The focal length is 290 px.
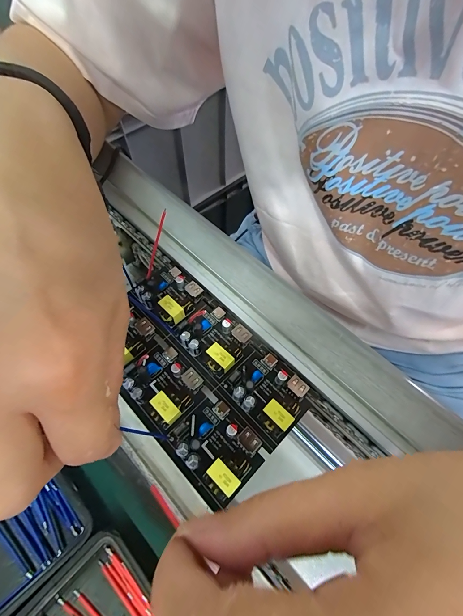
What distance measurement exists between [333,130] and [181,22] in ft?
0.437

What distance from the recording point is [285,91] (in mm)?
207

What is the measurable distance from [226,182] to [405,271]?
27.50 inches

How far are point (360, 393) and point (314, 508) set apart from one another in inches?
4.49

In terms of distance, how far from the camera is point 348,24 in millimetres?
162

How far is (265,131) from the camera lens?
9.05 inches

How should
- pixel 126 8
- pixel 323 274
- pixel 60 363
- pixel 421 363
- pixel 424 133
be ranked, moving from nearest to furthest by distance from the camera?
pixel 60 363, pixel 424 133, pixel 126 8, pixel 323 274, pixel 421 363

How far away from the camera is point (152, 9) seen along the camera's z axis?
197 mm

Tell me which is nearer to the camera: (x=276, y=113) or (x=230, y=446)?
(x=230, y=446)

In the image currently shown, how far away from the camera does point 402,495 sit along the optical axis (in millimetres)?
73

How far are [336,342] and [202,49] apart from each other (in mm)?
249

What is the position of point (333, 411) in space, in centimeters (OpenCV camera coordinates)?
(6.7, 6.8, 18.8)

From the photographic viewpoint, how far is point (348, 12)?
15.9 centimetres

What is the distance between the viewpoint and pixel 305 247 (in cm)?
28.0

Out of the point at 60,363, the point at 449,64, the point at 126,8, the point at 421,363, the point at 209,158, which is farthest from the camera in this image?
the point at 209,158

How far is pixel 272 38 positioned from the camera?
0.187 m

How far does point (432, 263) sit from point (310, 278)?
0.402 feet

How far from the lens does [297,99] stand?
0.634 ft

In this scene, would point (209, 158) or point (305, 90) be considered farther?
point (209, 158)

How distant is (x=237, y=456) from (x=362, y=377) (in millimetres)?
93

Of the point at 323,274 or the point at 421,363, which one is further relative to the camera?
the point at 421,363

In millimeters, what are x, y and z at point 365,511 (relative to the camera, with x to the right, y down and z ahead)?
(34, 53, 74)

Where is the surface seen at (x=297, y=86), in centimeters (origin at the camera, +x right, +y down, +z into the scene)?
(4.3, -14.6, 19.0)
